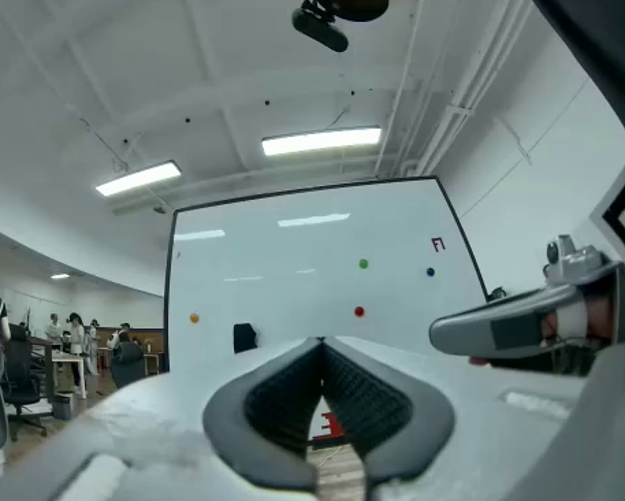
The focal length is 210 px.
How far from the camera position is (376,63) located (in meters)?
1.672

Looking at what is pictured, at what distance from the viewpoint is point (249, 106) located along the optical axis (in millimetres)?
2069

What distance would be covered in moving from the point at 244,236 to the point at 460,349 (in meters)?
0.730

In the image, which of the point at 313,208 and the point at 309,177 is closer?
the point at 313,208

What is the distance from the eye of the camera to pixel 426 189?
813 mm

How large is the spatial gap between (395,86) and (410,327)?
104.23 inches

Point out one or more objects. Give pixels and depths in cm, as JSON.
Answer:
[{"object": "eraser", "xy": [244, 340], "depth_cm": 58.9}]

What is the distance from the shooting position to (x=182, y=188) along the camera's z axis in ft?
10.298

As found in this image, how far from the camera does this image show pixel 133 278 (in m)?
3.747

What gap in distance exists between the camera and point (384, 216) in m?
0.767

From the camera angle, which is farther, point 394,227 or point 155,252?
point 155,252

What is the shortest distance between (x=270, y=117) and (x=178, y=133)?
1.305 meters

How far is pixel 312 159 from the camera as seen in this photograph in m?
3.033

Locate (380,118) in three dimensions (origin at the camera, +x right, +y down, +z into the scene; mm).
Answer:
(942, -1784, 2396)

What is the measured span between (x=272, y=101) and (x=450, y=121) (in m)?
2.016

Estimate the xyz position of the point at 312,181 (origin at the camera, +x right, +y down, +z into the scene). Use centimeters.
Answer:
(0.0, -120.9, 347.0)

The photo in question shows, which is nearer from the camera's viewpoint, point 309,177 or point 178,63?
point 178,63

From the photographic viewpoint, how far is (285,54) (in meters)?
1.548
